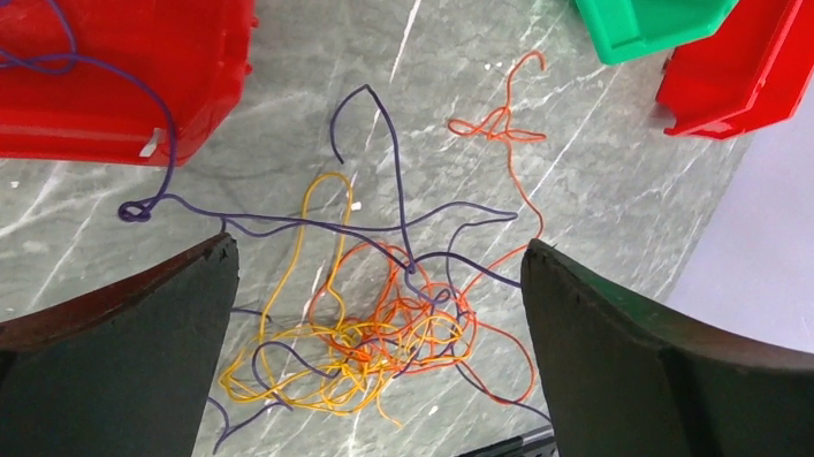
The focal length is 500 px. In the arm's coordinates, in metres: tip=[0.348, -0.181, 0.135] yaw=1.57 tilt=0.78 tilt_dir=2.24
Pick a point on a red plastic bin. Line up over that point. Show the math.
Red plastic bin: at (737, 74)
Going straight down, the gripper lands at: (230, 134)
Error right in the picture ~ 0.391 m
Error up in the picture ~ -0.006 m (measured in the arm's xy plane; from this camera angle, the point appears above the landing spot)
Picture right, in the arm's axes = (cos(yaw), sin(yaw)) = (cos(1.57), sin(1.57)) = (0.001, 1.000)
Picture up, in the arm's axes = (-sin(yaw), cos(yaw)) = (-1.000, 0.001)
Move = error right * picture right + error up * picture up = 0.391 * (0.001, 1.000) + (-0.006) * (-1.000, 0.001) = (0.006, 0.391) m
Target = tip + move = (0.348, -0.181) + (0.006, 0.391) = (0.354, 0.210) m
Distance to move = sqrt(0.006**2 + 0.391**2) = 0.391 m
Lined up to begin with (within 0.02 m)? 0.391 >= 0.02, so no
